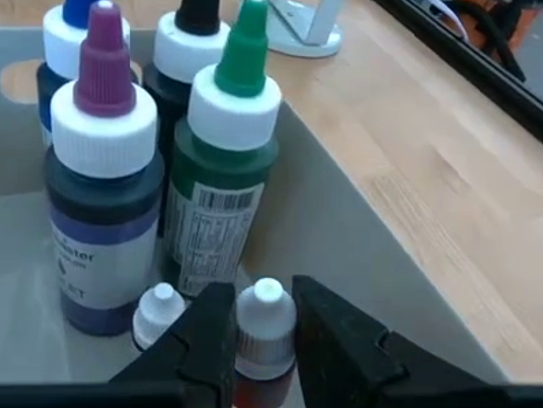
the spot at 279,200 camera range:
0.18 m.
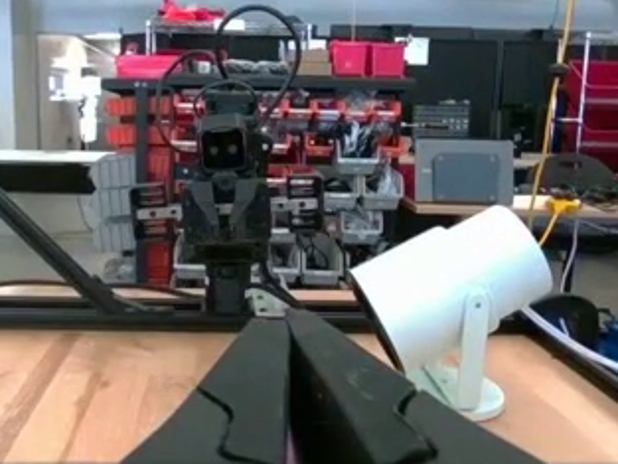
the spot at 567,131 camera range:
4.27 m.
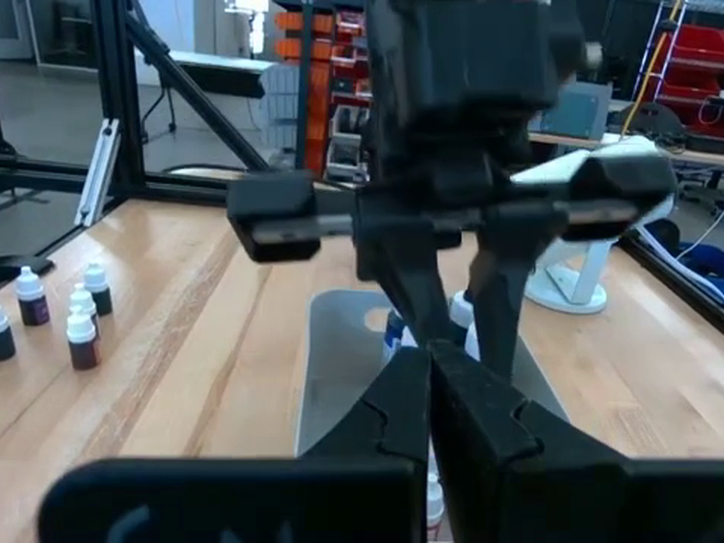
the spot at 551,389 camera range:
0.27 m.
